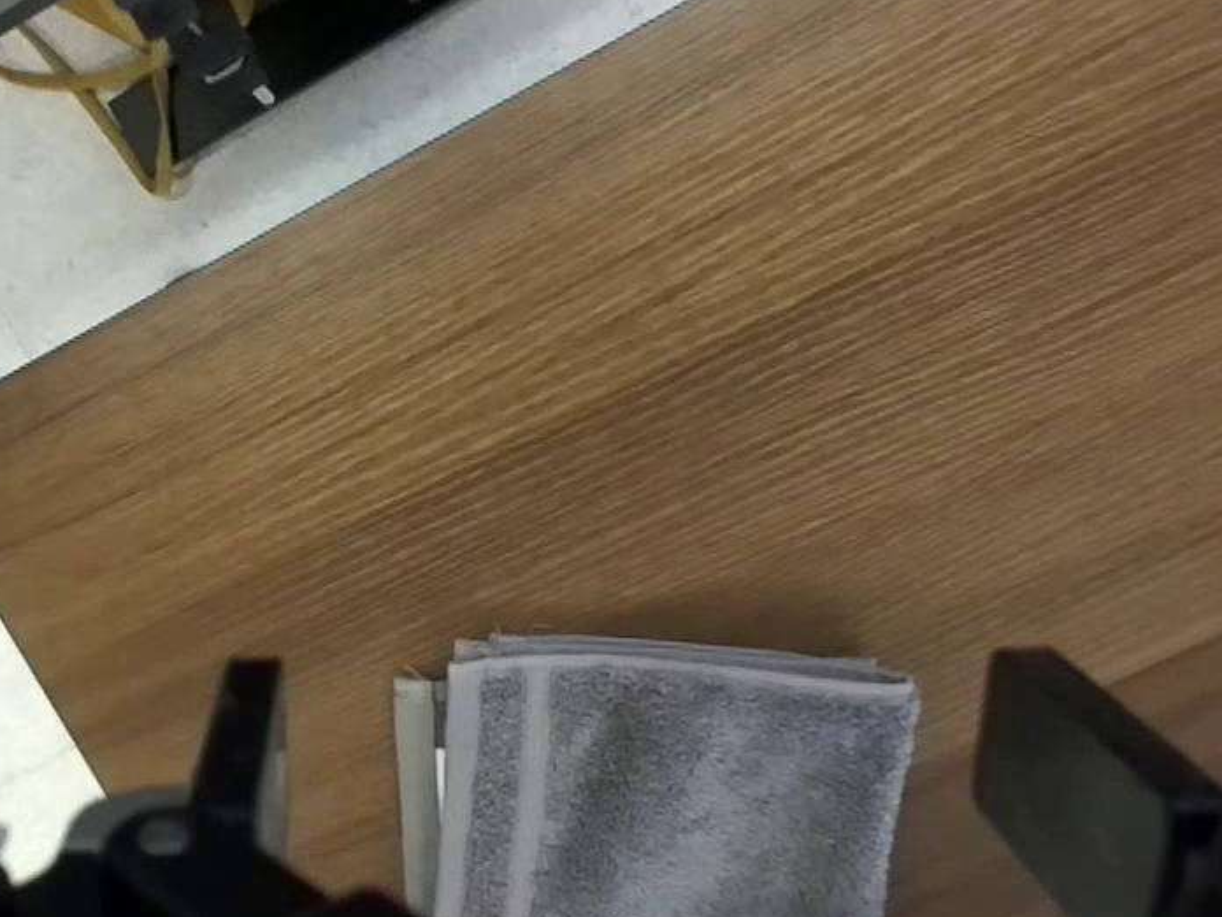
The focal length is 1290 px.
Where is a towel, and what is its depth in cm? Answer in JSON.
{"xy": [701, 808], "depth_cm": 48.4}
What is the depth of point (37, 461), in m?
0.48
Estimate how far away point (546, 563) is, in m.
0.48
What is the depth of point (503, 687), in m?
0.48
